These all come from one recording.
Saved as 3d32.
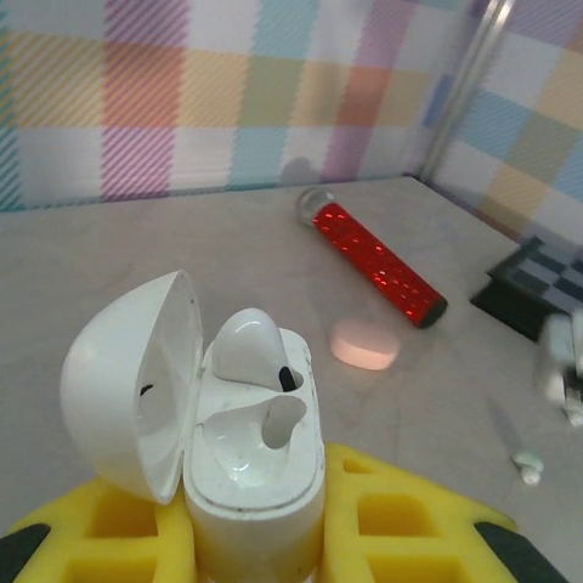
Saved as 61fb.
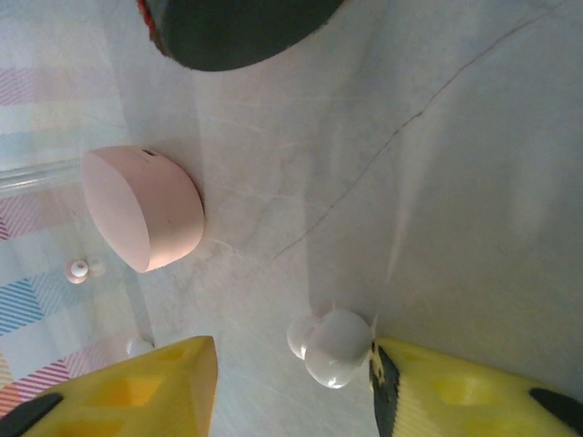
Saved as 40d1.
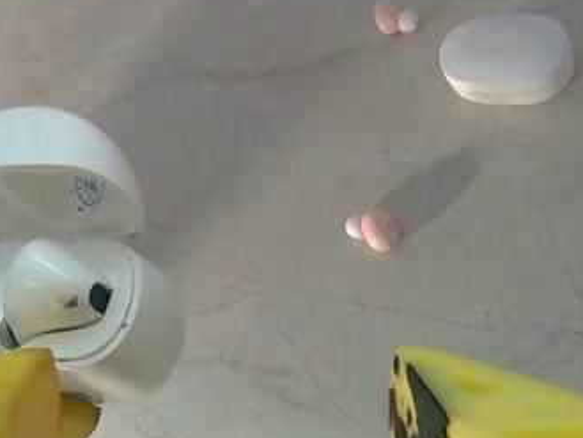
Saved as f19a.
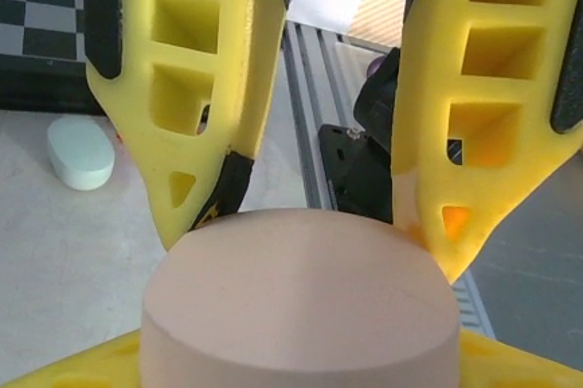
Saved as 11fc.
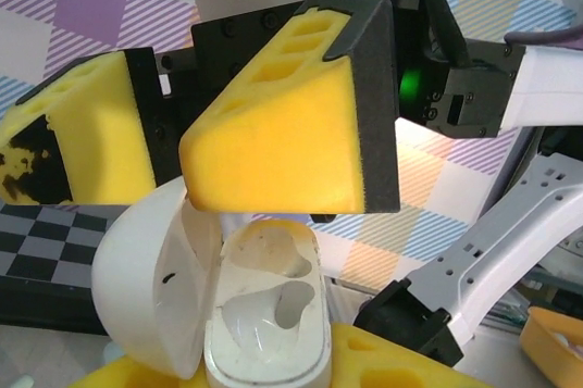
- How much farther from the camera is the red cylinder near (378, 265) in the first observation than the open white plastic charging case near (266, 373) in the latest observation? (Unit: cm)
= 45.1
